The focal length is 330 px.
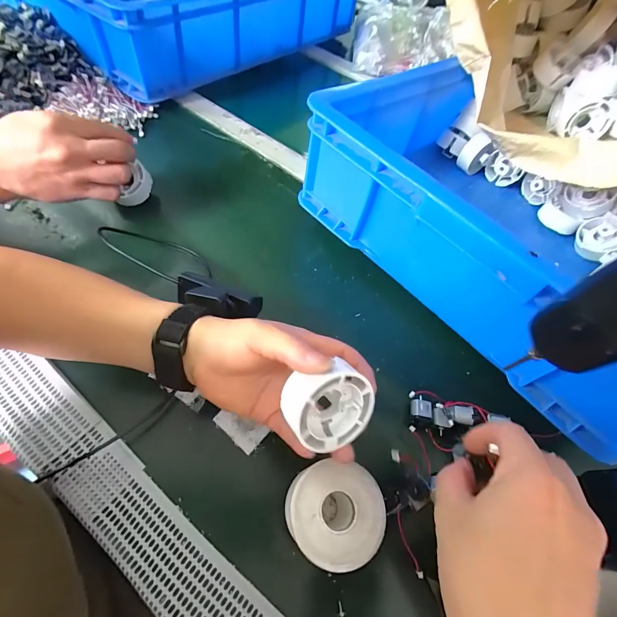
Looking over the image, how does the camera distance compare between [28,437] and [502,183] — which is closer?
[28,437]

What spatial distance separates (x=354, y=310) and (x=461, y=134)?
0.343m

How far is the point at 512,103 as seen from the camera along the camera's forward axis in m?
0.464

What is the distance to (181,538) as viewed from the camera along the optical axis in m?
0.251

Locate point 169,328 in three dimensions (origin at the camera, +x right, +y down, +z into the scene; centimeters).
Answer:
(-10.0, 1.4, 23.5)

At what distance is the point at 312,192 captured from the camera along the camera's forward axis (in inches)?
15.19

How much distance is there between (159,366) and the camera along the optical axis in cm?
24.6

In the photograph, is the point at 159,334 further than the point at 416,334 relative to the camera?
No

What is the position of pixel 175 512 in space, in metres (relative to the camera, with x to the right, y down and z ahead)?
(-0.106, 0.162, 0.259)

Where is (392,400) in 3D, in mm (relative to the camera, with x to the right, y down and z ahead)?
(86, 94, 332)

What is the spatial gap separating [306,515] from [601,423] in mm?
250

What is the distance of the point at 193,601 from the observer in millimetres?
233

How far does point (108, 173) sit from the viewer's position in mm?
333

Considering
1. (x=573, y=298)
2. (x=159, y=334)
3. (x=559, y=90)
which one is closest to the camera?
(x=573, y=298)

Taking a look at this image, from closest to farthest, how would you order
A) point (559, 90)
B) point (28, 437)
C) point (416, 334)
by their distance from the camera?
point (28, 437) → point (416, 334) → point (559, 90)

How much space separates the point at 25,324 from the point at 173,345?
0.123 m

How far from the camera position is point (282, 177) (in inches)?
18.06

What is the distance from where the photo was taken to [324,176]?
0.354 m

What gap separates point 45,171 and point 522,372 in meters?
0.488

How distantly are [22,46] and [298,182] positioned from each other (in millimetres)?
442

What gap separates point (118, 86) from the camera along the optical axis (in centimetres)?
50.4

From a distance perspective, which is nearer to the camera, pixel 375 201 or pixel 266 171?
pixel 375 201

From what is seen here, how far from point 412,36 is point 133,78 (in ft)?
1.875
